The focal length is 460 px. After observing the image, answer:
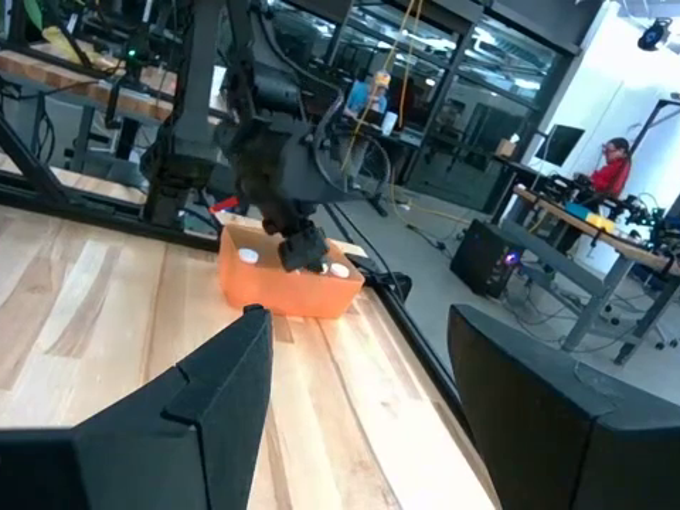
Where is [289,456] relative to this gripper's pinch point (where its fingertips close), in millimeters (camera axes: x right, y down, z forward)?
(-51, 157, 290)

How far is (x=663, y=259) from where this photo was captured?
2.929 meters

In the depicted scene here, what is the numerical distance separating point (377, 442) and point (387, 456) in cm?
1.8

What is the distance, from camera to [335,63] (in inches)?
181.55

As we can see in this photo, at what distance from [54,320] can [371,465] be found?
331 millimetres

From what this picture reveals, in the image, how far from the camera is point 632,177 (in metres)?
3.869

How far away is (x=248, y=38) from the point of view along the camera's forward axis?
0.498 m

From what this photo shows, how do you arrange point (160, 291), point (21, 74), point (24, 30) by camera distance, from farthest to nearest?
point (24, 30) > point (21, 74) > point (160, 291)

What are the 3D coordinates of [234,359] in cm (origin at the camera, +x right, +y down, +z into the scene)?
(-1.8, 1.8, 7.8)

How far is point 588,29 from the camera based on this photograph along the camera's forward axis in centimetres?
493.9

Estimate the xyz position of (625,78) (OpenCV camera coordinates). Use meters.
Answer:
(2.829, -1.750, 4.617)

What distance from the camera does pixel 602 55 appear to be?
4.781m

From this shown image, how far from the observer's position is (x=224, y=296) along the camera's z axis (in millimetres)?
595

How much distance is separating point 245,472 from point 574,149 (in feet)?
14.160

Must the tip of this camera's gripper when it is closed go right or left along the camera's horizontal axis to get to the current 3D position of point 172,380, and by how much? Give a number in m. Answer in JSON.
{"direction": "left", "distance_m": 0.034}

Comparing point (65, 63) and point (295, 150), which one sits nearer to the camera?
point (295, 150)

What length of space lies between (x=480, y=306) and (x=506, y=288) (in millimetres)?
543

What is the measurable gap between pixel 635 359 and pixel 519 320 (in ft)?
2.825

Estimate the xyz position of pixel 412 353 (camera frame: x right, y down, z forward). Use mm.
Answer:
(100, 136, 644)

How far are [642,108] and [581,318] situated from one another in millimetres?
2644

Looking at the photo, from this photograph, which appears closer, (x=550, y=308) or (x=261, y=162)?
(x=261, y=162)

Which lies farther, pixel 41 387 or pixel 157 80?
pixel 157 80

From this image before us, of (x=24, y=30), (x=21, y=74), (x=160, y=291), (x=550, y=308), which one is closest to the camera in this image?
(x=160, y=291)

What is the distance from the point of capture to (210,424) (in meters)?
0.064

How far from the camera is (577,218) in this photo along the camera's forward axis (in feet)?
10.634

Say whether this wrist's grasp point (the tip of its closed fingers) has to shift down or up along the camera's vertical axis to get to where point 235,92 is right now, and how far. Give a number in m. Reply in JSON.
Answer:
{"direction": "up", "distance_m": 0.188}

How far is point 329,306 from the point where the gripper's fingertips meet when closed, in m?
0.529
